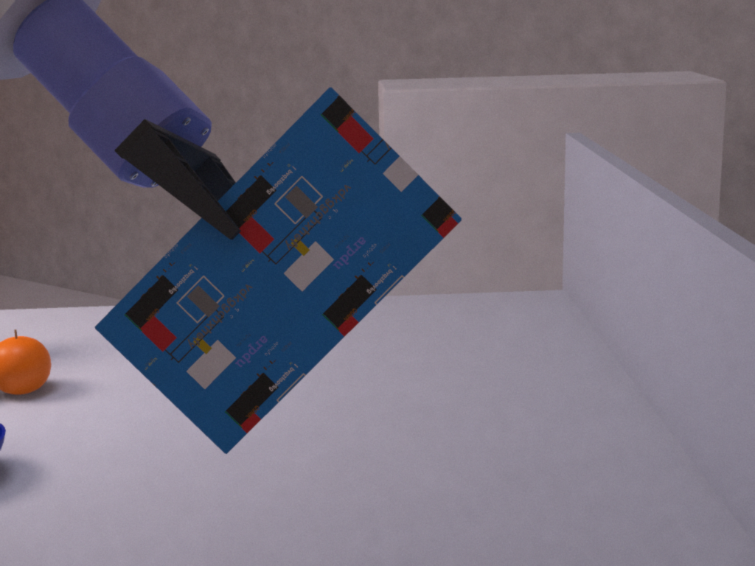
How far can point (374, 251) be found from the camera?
0.572 metres

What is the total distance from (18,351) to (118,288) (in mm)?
3056

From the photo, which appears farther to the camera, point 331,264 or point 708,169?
point 708,169

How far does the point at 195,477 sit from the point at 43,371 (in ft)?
0.976

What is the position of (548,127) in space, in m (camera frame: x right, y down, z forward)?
(0.299, -0.271, 1.977)

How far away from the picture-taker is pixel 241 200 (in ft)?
1.869

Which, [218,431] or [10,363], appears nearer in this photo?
[218,431]

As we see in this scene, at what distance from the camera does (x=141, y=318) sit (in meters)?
0.576

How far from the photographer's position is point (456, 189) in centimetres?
199.9

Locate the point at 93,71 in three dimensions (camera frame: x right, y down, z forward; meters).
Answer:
(-0.149, -0.111, 0.594)

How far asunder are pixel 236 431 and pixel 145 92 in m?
0.180

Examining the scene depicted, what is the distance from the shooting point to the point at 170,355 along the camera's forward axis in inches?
22.75

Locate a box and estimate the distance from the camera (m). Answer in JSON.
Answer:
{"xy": [279, 272], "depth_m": 0.573}

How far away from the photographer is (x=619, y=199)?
1.290 m

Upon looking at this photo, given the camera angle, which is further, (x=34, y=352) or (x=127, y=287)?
(x=127, y=287)

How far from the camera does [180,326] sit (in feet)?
1.891

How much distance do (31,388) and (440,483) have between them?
497 millimetres

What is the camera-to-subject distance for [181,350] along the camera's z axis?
578 mm
